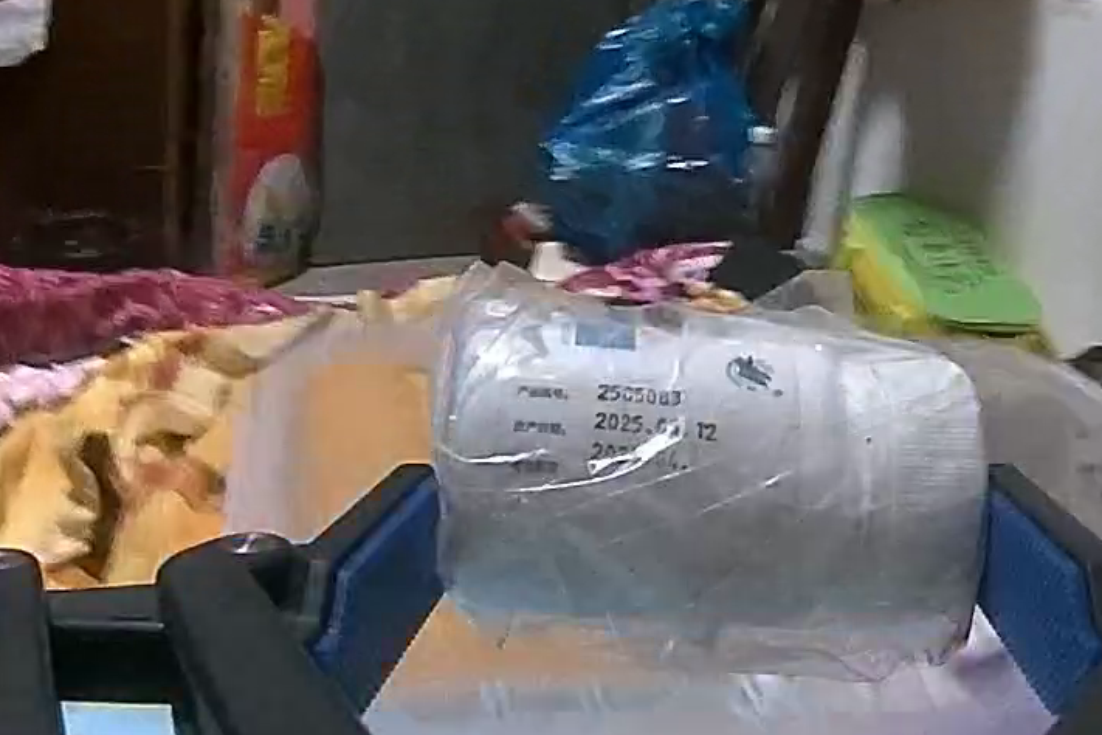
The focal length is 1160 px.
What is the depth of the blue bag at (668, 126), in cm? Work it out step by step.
True size ≈ 30.3 cm
Opposite edges: (546, 134), (755, 122)
Size in pixels = √((755 − 546)² + (134 − 122)²) = 209 px
Depth = focal length × true size / size in pixels = 1160 × 30.3 / 209 = 168.2 cm
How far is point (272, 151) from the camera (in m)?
2.404
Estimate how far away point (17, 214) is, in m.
2.059
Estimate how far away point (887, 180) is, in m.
1.624
